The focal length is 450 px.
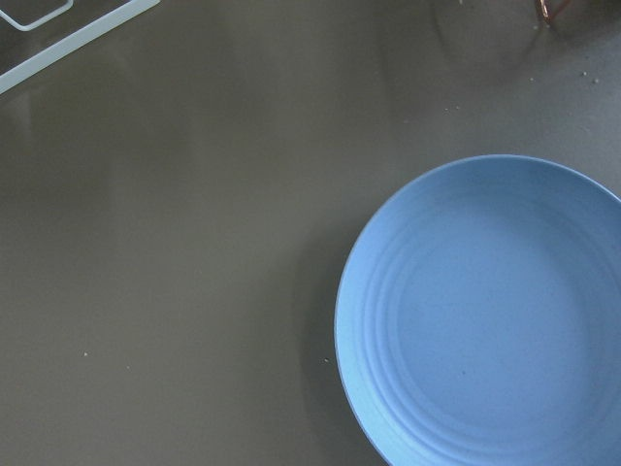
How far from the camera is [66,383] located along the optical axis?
0.307 m

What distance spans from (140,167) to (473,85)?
0.831ft

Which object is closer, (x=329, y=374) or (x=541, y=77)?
(x=329, y=374)

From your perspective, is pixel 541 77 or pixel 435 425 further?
pixel 541 77

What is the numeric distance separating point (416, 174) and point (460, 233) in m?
0.053

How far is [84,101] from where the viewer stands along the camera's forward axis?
33.2 cm

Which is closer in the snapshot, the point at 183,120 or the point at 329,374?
the point at 329,374

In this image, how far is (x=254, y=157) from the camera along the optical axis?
1.076 ft

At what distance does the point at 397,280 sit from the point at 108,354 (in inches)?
8.08

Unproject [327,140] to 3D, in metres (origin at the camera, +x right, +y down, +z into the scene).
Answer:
(0.012, -0.070, 0.330)

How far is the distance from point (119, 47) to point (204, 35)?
0.209 feet

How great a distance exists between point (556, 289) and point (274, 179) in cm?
21.3

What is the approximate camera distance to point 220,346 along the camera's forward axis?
1.020 ft

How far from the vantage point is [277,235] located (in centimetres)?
32.1

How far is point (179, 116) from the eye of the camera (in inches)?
13.05

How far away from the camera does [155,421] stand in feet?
0.998

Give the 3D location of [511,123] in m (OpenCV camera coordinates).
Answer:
(0.149, -0.083, 0.334)

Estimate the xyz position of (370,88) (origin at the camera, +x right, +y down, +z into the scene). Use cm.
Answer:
(4.4, -10.9, 33.6)

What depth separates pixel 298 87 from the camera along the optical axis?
13.19 inches

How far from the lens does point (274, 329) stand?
313 millimetres

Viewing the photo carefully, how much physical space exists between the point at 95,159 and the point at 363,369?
0.787ft
